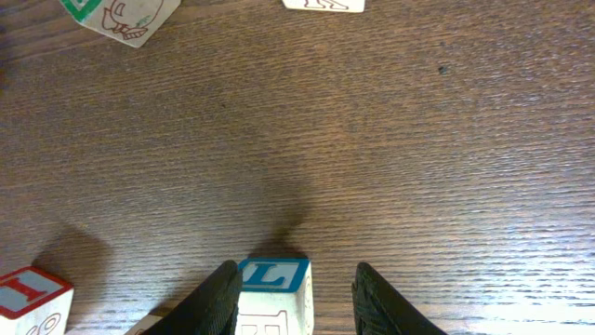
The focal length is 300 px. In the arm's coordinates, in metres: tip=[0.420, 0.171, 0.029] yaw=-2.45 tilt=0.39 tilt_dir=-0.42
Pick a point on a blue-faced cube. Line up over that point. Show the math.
Blue-faced cube: at (275, 303)
Spot straight below the gripper: (309, 241)
Error right in the picture: about -0.007 m
Error up in the picture: about -0.012 m
Picture right, in the arm's axes = (cos(yaw), sin(yaw)) = (cos(-2.45), sin(-2.45)) = (-0.770, -0.638)
Picture up, in the arm's axes = (-sin(yaw), cos(yaw)) = (0.638, -0.770)
Move = error right * picture right + error up * picture up = -0.007 * (-0.770, -0.638) + (-0.012) * (0.638, -0.770) = (-0.002, 0.014) m
Goal = tip + move = (0.420, 0.171) + (-0.002, 0.014) = (0.418, 0.185) m
Distance to move = sqrt((-0.002)^2 + 0.014^2) = 0.014 m
Lined up to begin with (within 0.02 m)? 0.014 < 0.02, so yes
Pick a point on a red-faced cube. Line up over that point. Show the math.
Red-faced cube: at (35, 294)
Spot straight below the gripper: (309, 241)
Error right in the picture: about -0.129 m
Error up in the picture: about -0.031 m
Picture right, in the arm's axes = (cos(yaw), sin(yaw)) = (cos(-2.45), sin(-2.45)) = (-0.770, -0.638)
Picture up, in the arm's axes = (-sin(yaw), cos(yaw)) = (0.638, -0.770)
Move = error right * picture right + error up * picture up = -0.129 * (-0.770, -0.638) + (-0.031) * (0.638, -0.770) = (0.080, 0.106) m
Goal = tip + move = (0.420, 0.171) + (0.080, 0.106) = (0.500, 0.277) m
Distance to move = sqrt(0.080^2 + 0.106^2) = 0.133 m
Lined up to begin with (within 0.02 m)? 0.133 >= 0.02, so no
